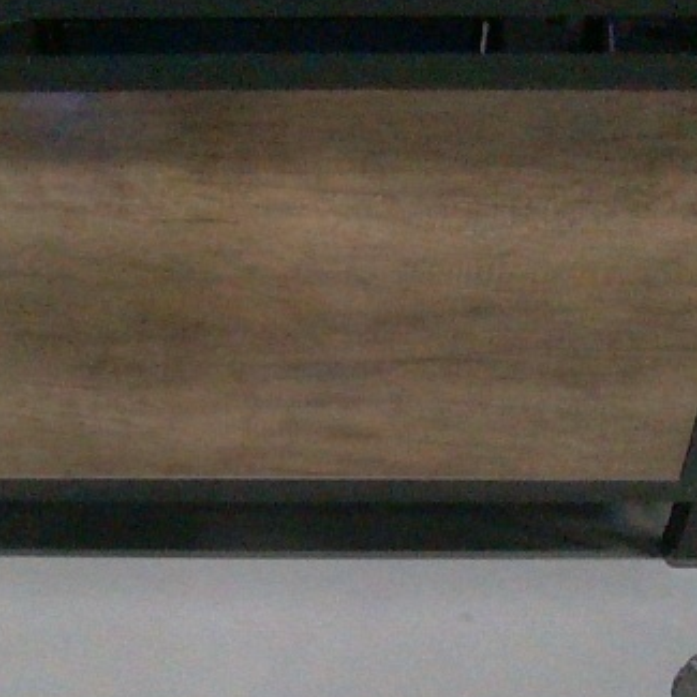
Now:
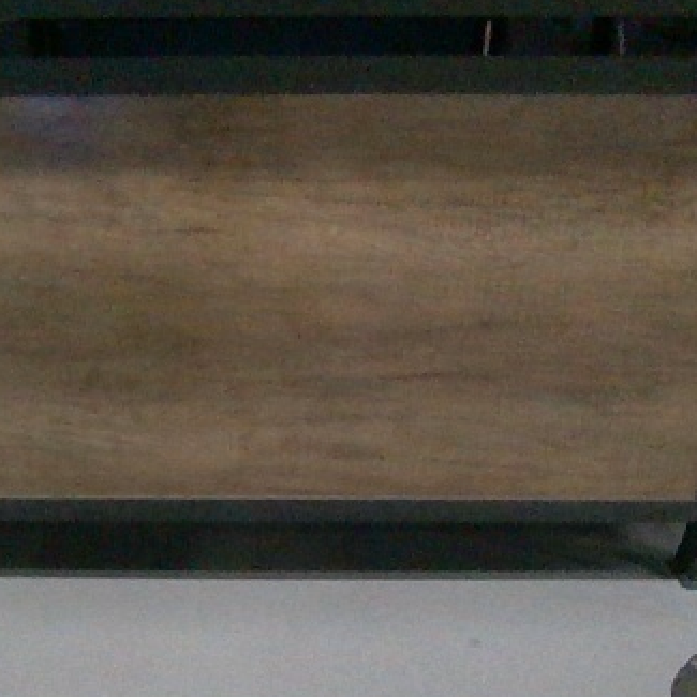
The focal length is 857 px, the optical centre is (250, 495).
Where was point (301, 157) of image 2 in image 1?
[302, 157]
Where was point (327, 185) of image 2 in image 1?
[328, 185]
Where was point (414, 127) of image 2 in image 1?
[416, 127]
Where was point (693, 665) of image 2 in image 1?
on the gripper
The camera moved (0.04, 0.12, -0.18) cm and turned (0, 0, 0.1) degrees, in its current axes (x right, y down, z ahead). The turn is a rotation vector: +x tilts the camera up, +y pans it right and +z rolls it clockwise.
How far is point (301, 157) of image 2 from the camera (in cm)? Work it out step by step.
Match in image 1: (302, 157)
Lens distortion: small
Without the rotation = (302, 157) rotated by (0, 0, -0.1) degrees = (301, 157)
Disparity in x = 301 − 301 = 0 px, too small to triangulate
Estimated depth ≈ 74.2 cm
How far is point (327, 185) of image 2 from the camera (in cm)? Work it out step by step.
Match in image 1: (328, 185)
Lens distortion: small
Without the rotation = (328, 185) rotated by (0, 0, -0.1) degrees = (327, 185)
Disparity in x = 327 − 327 = 0 px, too small to triangulate
Estimated depth ≈ 75.4 cm
